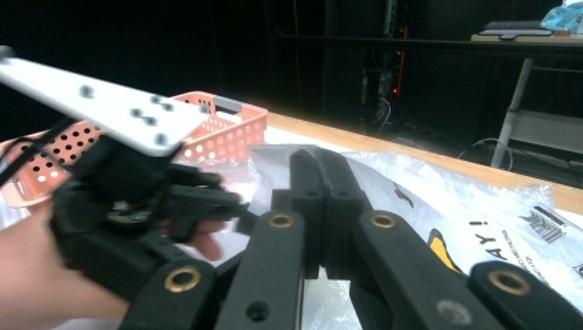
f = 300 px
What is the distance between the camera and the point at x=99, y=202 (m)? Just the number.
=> 0.146
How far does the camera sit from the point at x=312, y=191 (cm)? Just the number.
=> 8.4
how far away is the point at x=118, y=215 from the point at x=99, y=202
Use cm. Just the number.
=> 1.1
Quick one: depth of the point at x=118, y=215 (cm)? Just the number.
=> 14.8
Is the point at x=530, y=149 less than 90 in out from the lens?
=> Yes.
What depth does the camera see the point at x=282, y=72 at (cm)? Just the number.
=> 154.8
